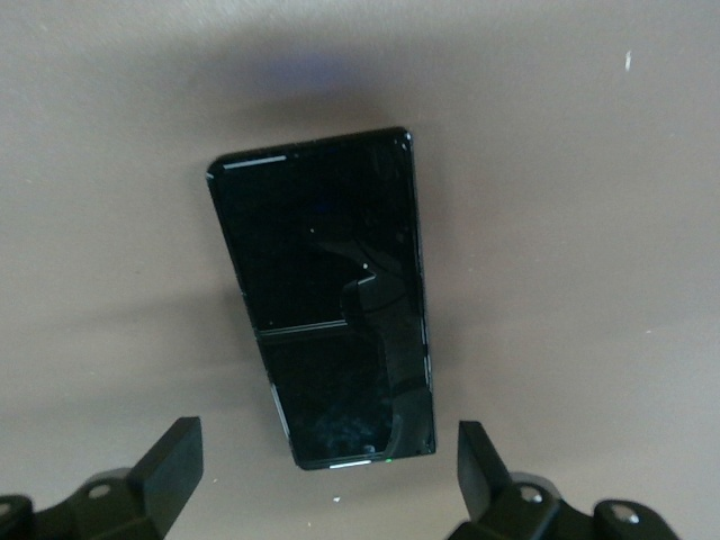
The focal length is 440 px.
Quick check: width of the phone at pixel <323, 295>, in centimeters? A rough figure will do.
7 centimeters
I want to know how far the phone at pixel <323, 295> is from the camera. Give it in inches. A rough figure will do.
7 inches
